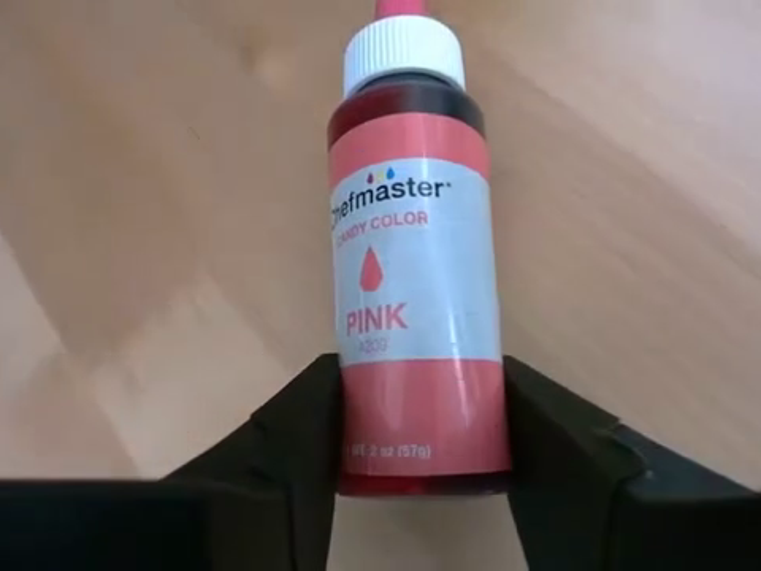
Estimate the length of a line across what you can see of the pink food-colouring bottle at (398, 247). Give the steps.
True size ≈ 3.0 cm
Edges: (334, 250), (492, 244)
Apparent size = √((492 - 334)² + (250 - 244)²) = 158 px
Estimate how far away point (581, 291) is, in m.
0.11
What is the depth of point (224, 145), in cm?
14.3
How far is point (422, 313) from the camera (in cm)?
8.7
